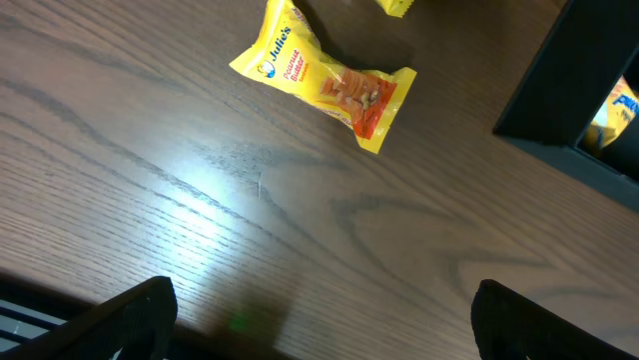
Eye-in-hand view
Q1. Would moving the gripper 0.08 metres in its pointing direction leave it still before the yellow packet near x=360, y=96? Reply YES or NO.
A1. YES.

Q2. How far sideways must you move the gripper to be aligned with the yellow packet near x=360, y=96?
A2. In the left-right direction, the yellow packet near x=360, y=96 is displaced from the claw by 0.027 metres to the right.

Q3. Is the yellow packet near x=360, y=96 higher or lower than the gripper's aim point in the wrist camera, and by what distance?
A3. In the tool frame, the up-or-down offset from the tool line to the yellow packet near x=360, y=96 is 0.027 metres up.

